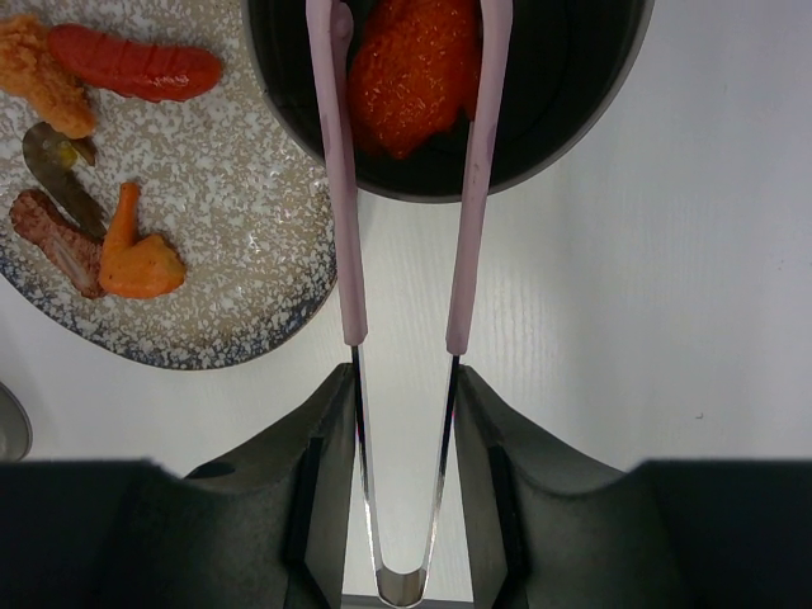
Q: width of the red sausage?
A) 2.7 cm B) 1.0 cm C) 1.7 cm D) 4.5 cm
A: A
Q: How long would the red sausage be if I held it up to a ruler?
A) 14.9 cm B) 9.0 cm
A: B
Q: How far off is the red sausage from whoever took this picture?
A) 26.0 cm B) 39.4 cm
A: A
